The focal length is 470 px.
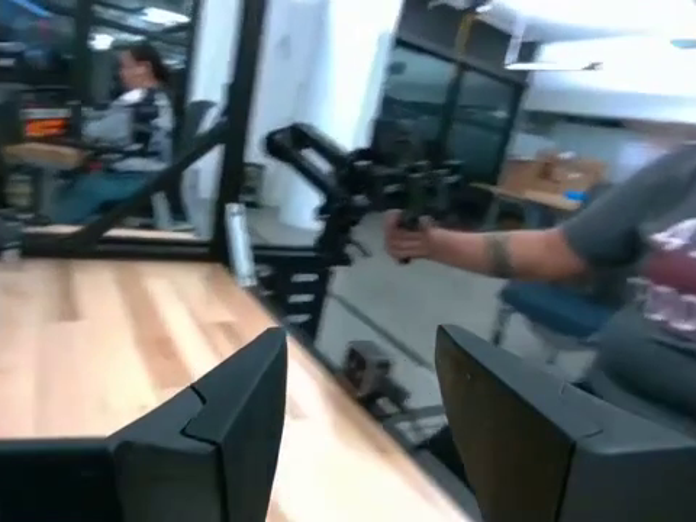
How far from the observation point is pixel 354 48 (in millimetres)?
4834

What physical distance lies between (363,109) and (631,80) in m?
2.608

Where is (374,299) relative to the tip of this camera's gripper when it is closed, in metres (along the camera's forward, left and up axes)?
(3.803, -0.210, -0.298)

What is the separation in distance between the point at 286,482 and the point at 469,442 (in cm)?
30.5

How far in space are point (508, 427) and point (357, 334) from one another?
10.336 ft

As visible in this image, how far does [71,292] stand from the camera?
58.3 cm

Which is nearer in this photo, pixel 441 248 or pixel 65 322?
pixel 65 322

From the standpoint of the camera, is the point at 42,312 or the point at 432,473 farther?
the point at 42,312

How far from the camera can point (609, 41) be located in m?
4.806

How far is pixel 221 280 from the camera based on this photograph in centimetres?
75.1

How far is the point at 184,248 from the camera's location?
2.669ft

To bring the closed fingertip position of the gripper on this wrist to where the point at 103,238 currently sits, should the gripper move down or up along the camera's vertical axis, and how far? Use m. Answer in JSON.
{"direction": "up", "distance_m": 0.057}

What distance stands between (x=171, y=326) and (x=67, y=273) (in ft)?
0.691

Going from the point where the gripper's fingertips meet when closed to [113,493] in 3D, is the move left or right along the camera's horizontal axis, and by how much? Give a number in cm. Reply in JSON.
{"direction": "left", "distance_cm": 2.1}

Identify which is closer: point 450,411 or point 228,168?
point 450,411

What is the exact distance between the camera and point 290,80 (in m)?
4.804

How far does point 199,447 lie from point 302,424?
1.295 feet

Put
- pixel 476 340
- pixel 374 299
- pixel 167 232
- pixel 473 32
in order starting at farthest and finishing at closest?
pixel 473 32 > pixel 374 299 > pixel 167 232 > pixel 476 340

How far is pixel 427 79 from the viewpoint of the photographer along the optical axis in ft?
17.671

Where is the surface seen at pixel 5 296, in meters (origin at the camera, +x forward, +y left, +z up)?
(0.528, 0.408, -0.042)

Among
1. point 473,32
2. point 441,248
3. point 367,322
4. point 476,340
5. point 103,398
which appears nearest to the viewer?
point 476,340

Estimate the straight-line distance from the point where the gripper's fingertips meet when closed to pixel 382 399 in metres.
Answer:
0.374

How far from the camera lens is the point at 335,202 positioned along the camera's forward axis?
92.6cm

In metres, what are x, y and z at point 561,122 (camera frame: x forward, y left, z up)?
(5.185, -2.283, 1.486)

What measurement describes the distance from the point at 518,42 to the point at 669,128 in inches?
70.11

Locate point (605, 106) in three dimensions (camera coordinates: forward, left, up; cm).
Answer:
(488.6, -258.0, 155.5)

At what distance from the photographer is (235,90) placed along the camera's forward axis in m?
0.758
